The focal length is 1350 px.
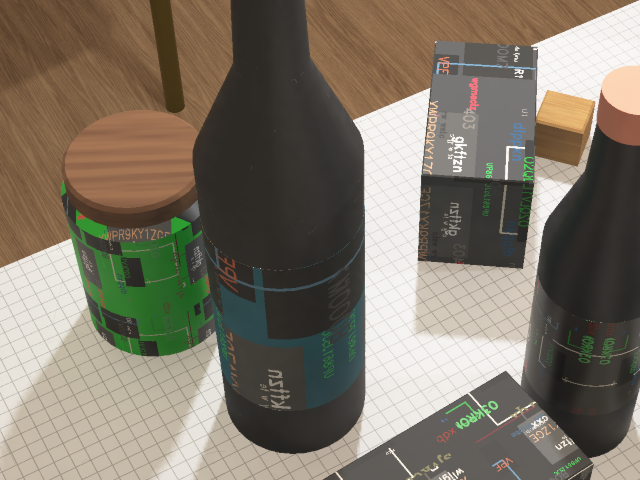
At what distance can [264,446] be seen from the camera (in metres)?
0.712

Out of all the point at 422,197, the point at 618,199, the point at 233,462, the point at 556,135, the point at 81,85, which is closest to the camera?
the point at 618,199

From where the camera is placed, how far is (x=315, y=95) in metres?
0.558

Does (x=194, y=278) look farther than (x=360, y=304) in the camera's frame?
Yes

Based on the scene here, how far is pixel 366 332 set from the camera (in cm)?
76.2

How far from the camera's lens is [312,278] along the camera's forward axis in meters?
0.606

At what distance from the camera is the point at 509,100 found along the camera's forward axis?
2.552 feet

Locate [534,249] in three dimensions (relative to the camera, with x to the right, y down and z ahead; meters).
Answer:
(0.127, 0.006, 0.800)

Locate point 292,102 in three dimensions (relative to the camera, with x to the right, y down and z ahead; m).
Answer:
(-0.011, -0.056, 0.551)

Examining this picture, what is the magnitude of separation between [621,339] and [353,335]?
0.421ft

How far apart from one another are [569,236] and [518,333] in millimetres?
167

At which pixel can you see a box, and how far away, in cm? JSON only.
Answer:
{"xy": [479, 155], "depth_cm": 74.9}

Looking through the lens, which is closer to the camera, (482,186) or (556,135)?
(482,186)

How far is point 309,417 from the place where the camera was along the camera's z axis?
27.05 inches

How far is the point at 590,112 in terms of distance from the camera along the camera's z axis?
0.832m

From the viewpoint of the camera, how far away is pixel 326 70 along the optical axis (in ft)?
6.633

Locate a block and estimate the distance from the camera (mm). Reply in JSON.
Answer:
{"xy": [563, 127], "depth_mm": 824}

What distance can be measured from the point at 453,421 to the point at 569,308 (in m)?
0.075

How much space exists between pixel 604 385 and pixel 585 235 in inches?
3.83
